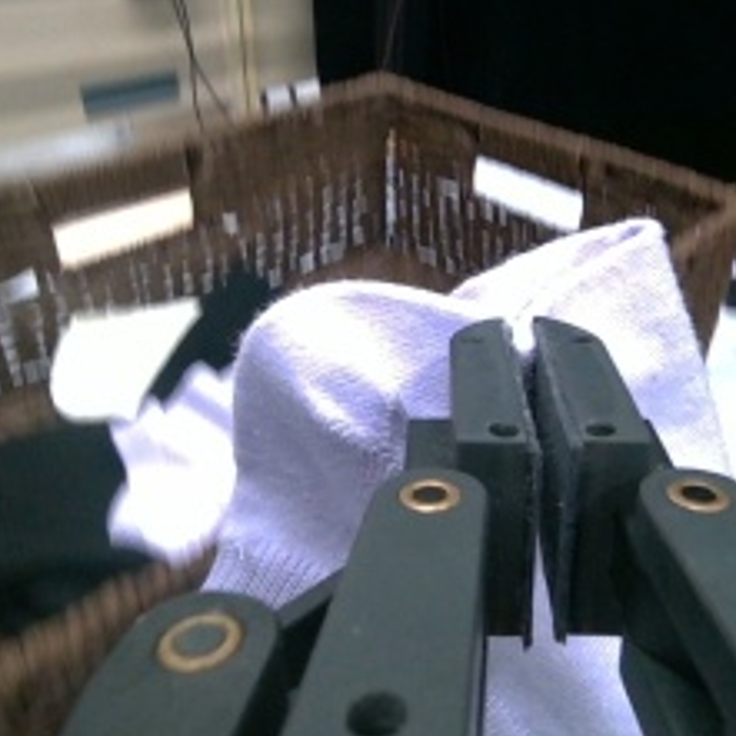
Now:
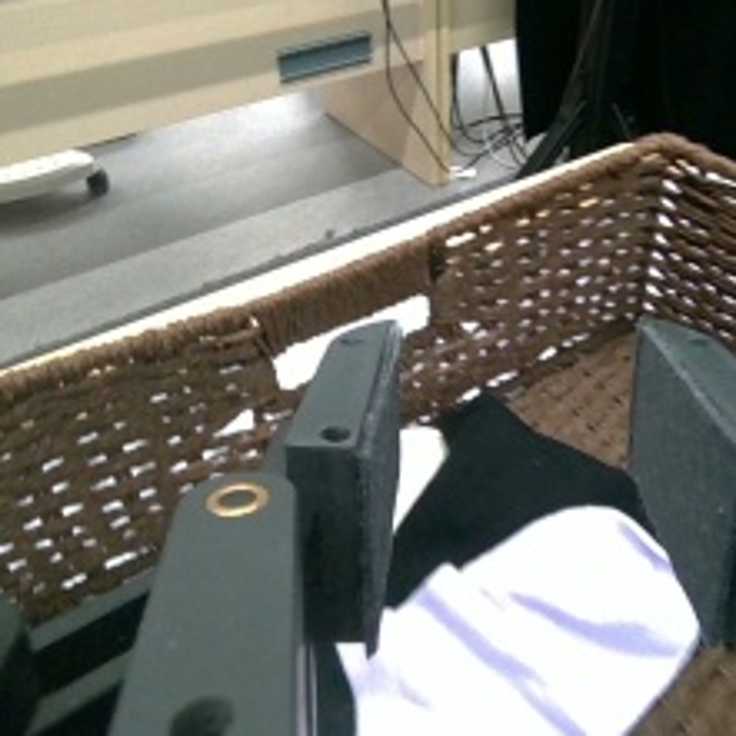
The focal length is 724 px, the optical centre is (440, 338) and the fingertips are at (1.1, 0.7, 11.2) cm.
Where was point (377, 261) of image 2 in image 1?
[139, 151]
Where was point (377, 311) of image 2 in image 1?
[143, 195]
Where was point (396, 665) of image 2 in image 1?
[161, 438]
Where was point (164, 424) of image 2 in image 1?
out of view
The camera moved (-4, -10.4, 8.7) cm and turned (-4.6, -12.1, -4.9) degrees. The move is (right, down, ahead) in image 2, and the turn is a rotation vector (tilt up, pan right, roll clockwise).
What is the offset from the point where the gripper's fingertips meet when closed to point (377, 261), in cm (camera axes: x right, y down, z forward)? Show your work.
Match in image 1: (139, 151)
Lens distortion: small
Corrected for the turn = (139, 151) rotated by (4.6, 12.1, 4.9) degrees = (319, 83)
Parallax in y = 83 - 261 = -178 px
Pixels from centre = 83 - 338 = -255 px
Depth = (focal length · move down - pixels from centre · move ahead) / parallax = (724 · (-10.4) - (-255) · 8.7) / (-178) = (-7529.6 - (-2218.5)) / (-178) = -5311.1 / (-178) = 29.8 cm
Right of the camera = (x - centre x) · depth / focal length = (377 - 440) · 29.8 / 724 = -2.6 cm
Down from the camera = (y - centre y) · depth / focal length = (261 - 338) · 29.8 / 724 = -3.2 cm
From the fingertips = (right, down, depth) - fingertips = (-2.6, -3.2, 29.8) - (1.1, 0.7, 11.2) = (-3.7, -3.9, 18.6) cm
Between the fingers? no
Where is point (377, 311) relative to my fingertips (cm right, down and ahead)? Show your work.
Match in image 1: (143, 195)
Lens distortion: small
Corrected for the turn = (143, 195) rotated by (4.6, 12.1, 4.9) degrees = (320, 126)
Parallax in y = 126 - 311 = -185 px
Pixels from centre = 126 - 338 = -212 px
Depth = (focal length · move down - pixels from centre · move ahead) / parallax = (724 · (-10.4) - (-212) · 8.7) / (-185) = (-7529.6 - (-1844.4)) / (-185) = -5685.2 / (-185) = 30.7 cm
Right of the camera = (x - centre x) · depth / focal length = (377 - 440) · 30.7 / 724 = -2.7 cm
Down from the camera = (y - centre y) · depth / focal length = (311 - 338) · 30.7 / 724 = -1.1 cm
From the fingertips = (right, down, depth) - fingertips = (-2.7, -1.1, 30.7) - (1.1, 0.7, 11.2) = (-3.8, -1.8, 19.5) cm
Between the fingers? no
